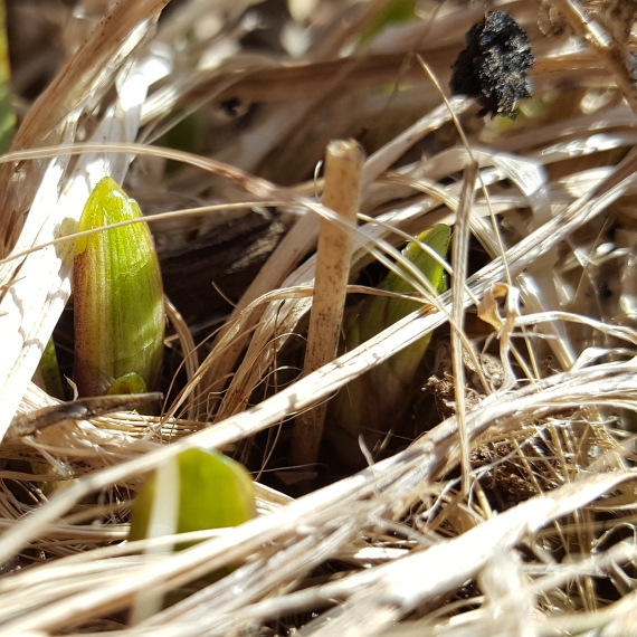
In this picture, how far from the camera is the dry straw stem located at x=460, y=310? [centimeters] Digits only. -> 11.9
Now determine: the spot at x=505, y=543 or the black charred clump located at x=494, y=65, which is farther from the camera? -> black charred clump located at x=494, y=65
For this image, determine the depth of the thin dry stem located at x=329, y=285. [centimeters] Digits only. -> 11.9
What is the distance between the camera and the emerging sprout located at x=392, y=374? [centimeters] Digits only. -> 13.7
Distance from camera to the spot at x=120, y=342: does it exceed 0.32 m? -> No
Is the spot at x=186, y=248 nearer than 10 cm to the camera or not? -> No
